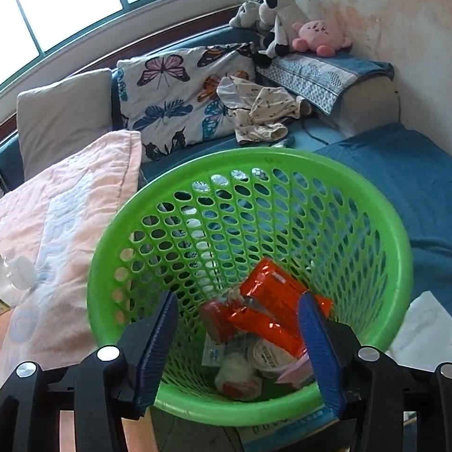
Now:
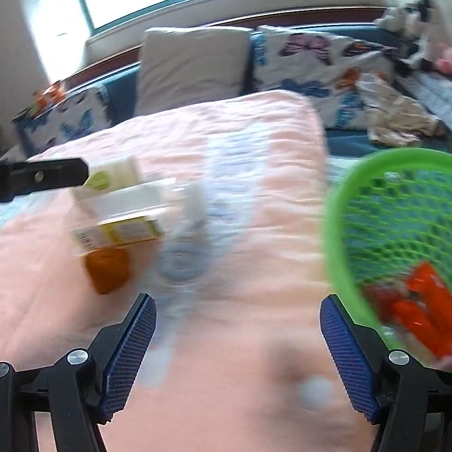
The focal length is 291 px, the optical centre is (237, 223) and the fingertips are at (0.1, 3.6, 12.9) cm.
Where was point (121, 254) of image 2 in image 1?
out of view
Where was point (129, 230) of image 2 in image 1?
out of view
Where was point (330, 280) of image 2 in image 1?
[90, 323]
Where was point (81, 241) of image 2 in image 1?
out of view
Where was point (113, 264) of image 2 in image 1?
out of view
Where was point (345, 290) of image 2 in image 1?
[99, 329]
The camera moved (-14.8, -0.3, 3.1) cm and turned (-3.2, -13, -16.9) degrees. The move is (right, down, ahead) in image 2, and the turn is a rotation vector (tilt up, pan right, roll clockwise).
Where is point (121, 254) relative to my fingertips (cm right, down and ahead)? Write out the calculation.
In image 1: out of view, so can't triangulate
Depth by eye ≈ 26.9 cm
Right of the camera ≈ -11.5 cm
Down from the camera ≈ 3.0 cm
From the fingertips = (right, down, depth) − fingertips = (-11.5, 3.0, 26.9) − (0.1, 3.6, 12.9) = (-11.6, -0.6, 14.0) cm
Between the fingers? no
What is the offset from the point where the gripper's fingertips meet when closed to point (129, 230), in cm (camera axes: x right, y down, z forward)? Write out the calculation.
In image 1: out of view, so can't triangulate
Depth by eye ≈ 28.4 cm
Right of the camera ≈ -11.1 cm
Down from the camera ≈ 0.7 cm
From the fingertips = (right, down, depth) − fingertips = (-11.1, 0.7, 28.4) − (0.1, 3.6, 12.9) = (-11.2, -2.9, 15.5) cm
Between the fingers? no
